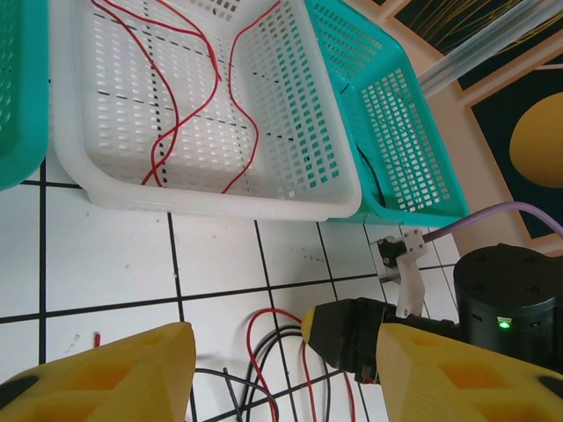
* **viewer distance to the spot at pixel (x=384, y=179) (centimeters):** 59
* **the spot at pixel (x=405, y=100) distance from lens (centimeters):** 60
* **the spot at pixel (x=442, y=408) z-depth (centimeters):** 6
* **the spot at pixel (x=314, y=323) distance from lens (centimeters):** 32
